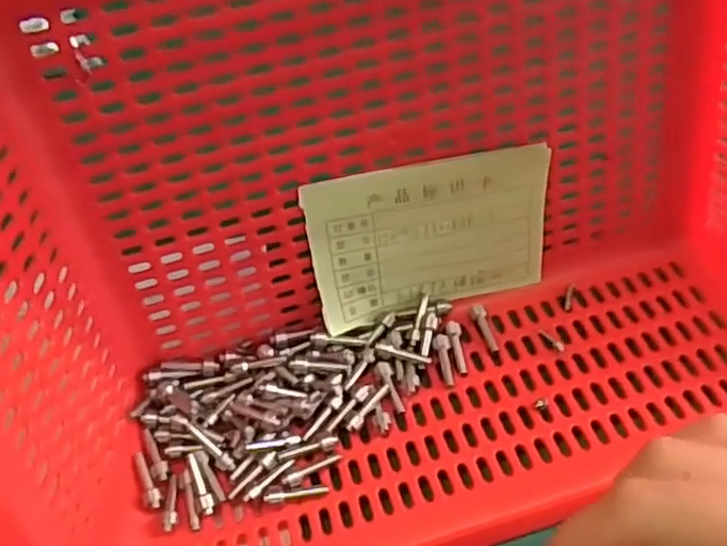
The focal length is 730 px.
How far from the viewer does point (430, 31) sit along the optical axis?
0.250 meters

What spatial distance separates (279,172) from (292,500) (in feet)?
0.390

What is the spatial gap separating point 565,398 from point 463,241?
0.073 metres

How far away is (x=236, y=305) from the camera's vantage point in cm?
29.2

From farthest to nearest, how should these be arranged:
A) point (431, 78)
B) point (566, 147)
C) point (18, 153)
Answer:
point (566, 147) > point (431, 78) > point (18, 153)

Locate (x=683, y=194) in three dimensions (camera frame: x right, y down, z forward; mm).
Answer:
(136, -33, 311)

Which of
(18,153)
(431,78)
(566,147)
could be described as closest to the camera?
(18,153)

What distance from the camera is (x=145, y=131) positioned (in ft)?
0.807

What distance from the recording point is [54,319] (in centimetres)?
23.8

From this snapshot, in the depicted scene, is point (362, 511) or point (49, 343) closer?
point (49, 343)

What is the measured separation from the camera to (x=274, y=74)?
9.69 inches

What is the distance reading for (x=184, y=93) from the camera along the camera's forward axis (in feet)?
0.796

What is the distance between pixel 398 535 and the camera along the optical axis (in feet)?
0.834

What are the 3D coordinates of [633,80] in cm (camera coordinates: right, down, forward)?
(10.3, -7.3, 27.8)

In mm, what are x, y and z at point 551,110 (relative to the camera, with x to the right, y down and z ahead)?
(71, -61, 277)

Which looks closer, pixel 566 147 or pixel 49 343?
pixel 49 343

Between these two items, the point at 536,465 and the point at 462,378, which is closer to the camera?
the point at 536,465

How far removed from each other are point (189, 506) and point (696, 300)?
217 millimetres

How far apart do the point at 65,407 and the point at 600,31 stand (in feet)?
0.740

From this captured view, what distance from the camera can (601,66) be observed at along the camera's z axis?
0.272 m

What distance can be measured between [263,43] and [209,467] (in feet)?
0.504

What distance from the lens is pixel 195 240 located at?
0.895ft

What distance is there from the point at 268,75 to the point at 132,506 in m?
0.160
